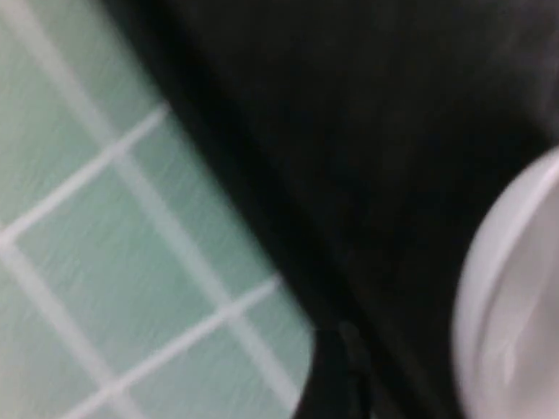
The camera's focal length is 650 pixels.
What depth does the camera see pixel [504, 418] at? 152 millimetres
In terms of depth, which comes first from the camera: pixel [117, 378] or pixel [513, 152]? pixel [513, 152]
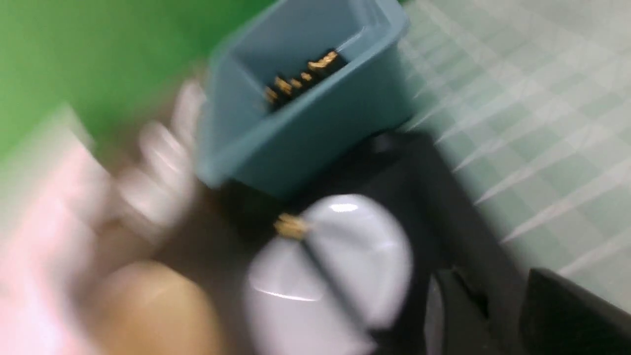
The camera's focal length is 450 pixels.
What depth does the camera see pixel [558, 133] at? 290 millimetres
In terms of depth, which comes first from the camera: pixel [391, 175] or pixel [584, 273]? pixel [584, 273]
